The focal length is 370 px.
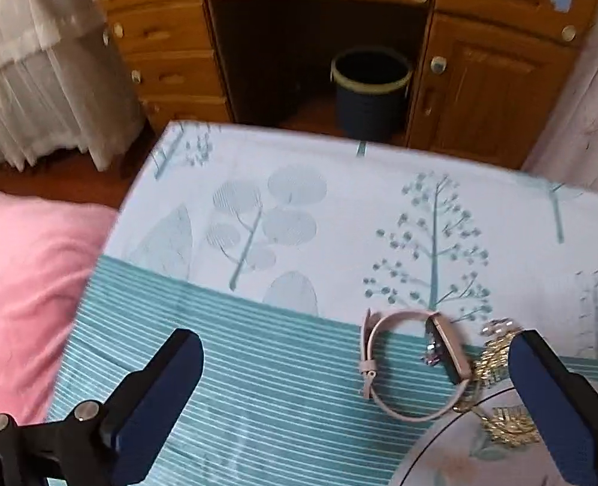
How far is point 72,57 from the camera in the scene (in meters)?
0.820

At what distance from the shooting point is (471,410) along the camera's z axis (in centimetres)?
18.6

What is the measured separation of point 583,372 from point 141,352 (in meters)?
0.298

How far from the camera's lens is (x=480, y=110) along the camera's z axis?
776mm

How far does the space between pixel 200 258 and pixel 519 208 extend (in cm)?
24.1

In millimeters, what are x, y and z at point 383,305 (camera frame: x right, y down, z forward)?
(53, 39, 225)

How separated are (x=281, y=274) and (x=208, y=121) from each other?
0.951 metres

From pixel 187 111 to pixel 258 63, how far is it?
0.260 meters

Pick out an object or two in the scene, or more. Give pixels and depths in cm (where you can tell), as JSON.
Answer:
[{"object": "table", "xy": [293, 243], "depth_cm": 25.3}, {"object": "gold chain bracelet", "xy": [495, 351]}, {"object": "pink watch", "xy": [414, 366], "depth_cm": 20.5}]

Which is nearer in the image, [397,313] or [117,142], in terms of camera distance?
[397,313]

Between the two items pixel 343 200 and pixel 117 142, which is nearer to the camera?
pixel 343 200

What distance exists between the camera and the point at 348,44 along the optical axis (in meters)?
1.116

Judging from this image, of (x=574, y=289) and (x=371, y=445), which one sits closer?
(x=371, y=445)

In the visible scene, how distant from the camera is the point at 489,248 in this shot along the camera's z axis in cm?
23.5

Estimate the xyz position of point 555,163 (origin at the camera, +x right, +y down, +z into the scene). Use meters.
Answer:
(0.602, -0.189, 0.709)

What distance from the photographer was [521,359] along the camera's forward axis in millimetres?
91

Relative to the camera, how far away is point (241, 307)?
235 millimetres

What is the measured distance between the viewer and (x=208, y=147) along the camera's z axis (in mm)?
304
